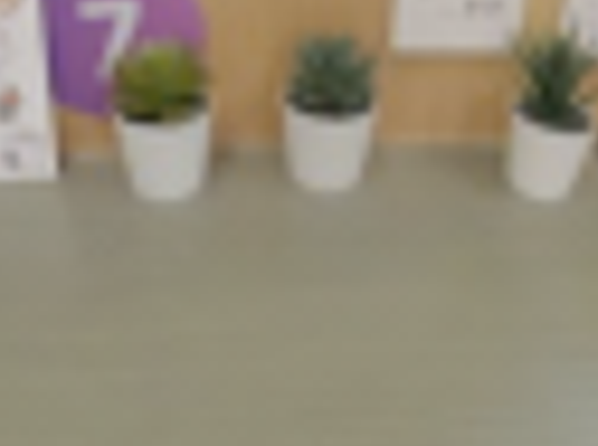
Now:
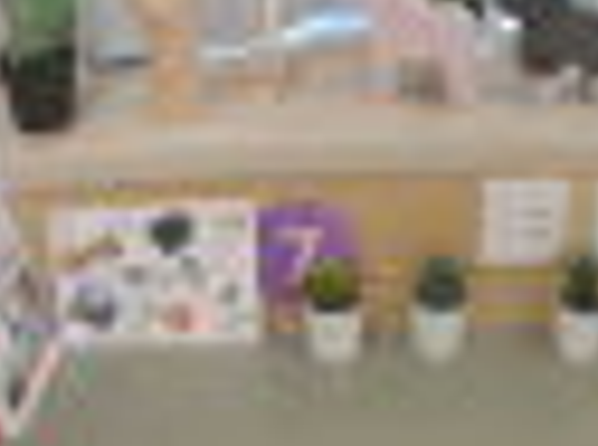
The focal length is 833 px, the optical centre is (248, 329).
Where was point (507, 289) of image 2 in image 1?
[435, 88]
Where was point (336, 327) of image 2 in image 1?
[169, 148]
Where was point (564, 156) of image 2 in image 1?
out of view
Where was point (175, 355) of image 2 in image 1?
out of view
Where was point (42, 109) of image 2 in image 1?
out of view
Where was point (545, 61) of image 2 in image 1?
out of view
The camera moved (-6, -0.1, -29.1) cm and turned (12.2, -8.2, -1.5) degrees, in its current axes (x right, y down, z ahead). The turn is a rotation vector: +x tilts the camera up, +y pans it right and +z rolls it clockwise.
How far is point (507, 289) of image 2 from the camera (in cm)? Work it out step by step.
Match in image 1: (435, 88)
Lens distortion: too large to triangulate
Estimated depth ≈ 84.1 cm
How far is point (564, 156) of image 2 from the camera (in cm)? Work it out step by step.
Match in image 1: out of view, so can't triangulate
Estimated depth ≈ 75.9 cm
